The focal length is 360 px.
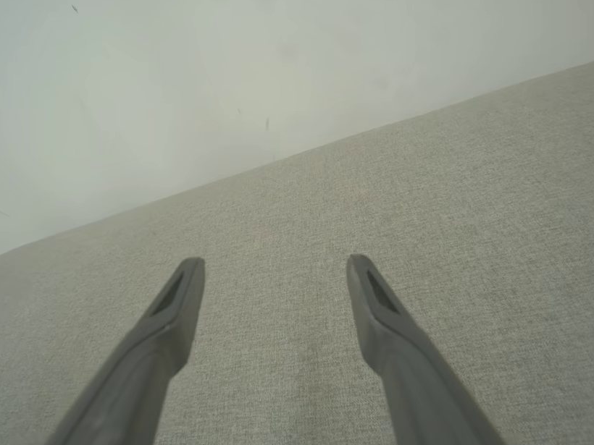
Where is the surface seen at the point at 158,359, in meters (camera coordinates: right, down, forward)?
(-0.031, 0.030, 0.075)

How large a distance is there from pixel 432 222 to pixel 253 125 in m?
0.416

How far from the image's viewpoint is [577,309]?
0.556 ft

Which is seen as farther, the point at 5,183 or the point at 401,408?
the point at 5,183

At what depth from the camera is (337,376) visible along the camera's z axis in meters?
0.183

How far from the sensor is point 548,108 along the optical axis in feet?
1.064

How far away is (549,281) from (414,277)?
2.70 inches

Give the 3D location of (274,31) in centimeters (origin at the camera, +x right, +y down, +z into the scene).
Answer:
(-3.3, -26.7, 52.0)

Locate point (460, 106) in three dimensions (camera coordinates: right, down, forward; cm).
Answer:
(17.8, -12.6, 40.3)

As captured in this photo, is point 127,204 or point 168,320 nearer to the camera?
point 168,320

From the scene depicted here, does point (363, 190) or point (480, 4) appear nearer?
point (363, 190)

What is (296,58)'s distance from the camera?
21.19 inches

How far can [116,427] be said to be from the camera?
0.057m

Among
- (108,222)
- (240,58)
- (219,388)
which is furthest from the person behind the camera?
(240,58)

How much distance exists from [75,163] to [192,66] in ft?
0.974

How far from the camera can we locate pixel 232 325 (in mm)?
234

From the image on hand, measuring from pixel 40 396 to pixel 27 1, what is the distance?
553mm

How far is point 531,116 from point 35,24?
0.655m

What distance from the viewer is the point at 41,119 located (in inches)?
23.87

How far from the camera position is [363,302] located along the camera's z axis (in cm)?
9.1

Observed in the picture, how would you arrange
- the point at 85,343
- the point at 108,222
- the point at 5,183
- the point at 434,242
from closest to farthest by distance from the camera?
the point at 434,242 < the point at 85,343 < the point at 108,222 < the point at 5,183

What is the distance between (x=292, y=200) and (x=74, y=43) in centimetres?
45.7

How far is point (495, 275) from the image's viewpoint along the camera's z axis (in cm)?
19.8
